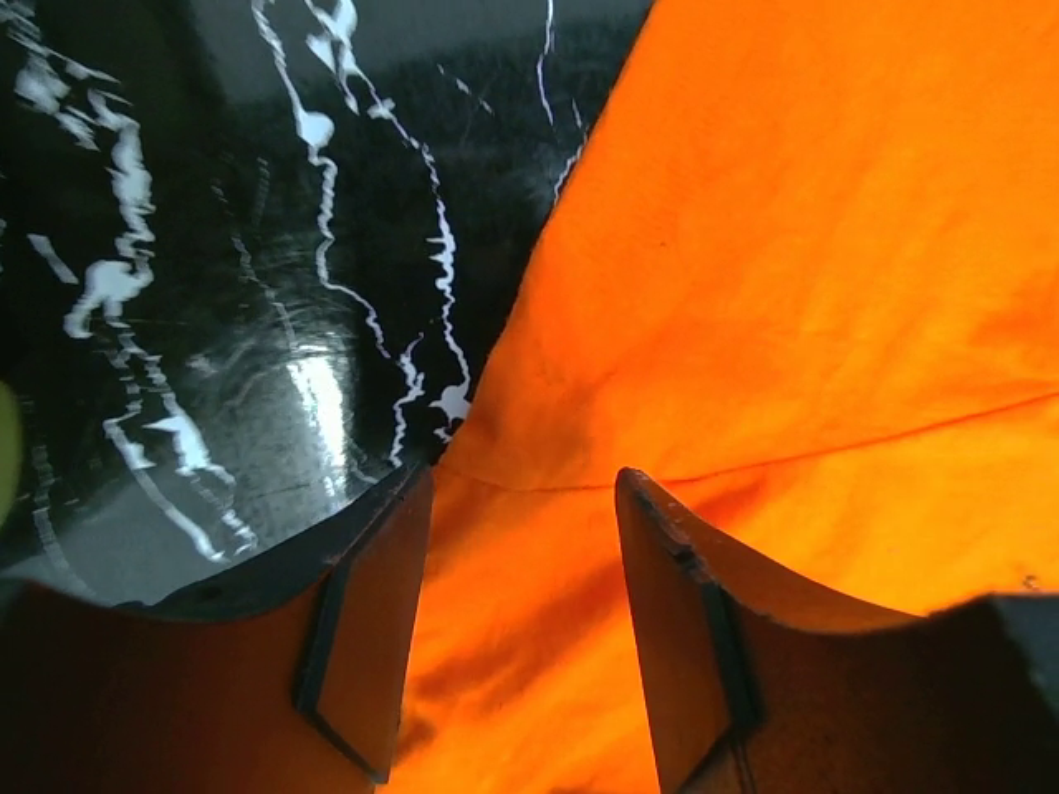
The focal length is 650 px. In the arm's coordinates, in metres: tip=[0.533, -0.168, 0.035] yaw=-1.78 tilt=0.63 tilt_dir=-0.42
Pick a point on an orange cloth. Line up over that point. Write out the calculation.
Orange cloth: at (788, 306)
Going straight down, the gripper lands at: (517, 469)
Error right in the picture ≈ 0.068 m
Error up in the picture ≈ 0.040 m
Picture right, in the arm's axes = (cos(yaw), sin(yaw)) = (cos(-1.78), sin(-1.78)) = (-0.208, -0.978)
Picture up, in the arm's axes = (-sin(yaw), cos(yaw)) = (0.978, -0.208)
Move = error right · picture right + error up · picture up = 0.068 · (-0.208, -0.978) + 0.040 · (0.978, -0.208) = (0.025, -0.075) m
New position = tip + move = (0.533, -0.168) + (0.025, -0.075) = (0.558, -0.243) m
Distance to move = √(0.025² + (-0.075)²) = 0.079 m
Already lined up (within 0.02 m)? 0.079 ≥ 0.02, so no
